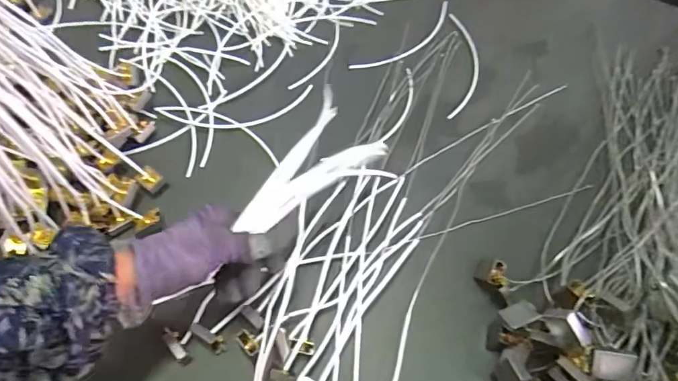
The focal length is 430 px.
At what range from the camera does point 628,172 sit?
1.873ft

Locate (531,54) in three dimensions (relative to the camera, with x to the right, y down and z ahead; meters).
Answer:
(0.298, -0.211, 0.689)

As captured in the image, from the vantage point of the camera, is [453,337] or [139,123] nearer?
[453,337]

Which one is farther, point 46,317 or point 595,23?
point 595,23

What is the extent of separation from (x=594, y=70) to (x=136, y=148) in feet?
2.206

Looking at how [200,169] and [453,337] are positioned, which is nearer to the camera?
[453,337]

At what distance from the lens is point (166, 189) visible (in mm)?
563

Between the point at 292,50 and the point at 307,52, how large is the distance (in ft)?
0.078

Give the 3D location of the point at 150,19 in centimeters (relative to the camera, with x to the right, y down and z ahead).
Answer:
(-31.0, -28.1, 70.8)

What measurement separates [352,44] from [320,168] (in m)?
0.376

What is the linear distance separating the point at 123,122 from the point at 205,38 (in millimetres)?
209

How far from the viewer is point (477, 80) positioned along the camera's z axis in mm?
666

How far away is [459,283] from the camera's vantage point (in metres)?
0.508

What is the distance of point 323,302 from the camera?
47.3 centimetres

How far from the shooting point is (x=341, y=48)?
0.705 m

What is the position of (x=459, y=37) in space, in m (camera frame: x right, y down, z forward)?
(0.193, -0.247, 0.713)

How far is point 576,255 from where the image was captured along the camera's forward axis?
0.506 m

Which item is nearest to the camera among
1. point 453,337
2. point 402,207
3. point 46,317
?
point 46,317

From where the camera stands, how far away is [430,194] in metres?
0.546

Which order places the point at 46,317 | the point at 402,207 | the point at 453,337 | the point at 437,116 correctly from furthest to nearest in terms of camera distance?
1. the point at 437,116
2. the point at 402,207
3. the point at 453,337
4. the point at 46,317

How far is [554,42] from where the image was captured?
2.323 ft

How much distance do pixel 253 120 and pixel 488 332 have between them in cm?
40.6

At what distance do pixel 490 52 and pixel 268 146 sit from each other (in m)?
0.377
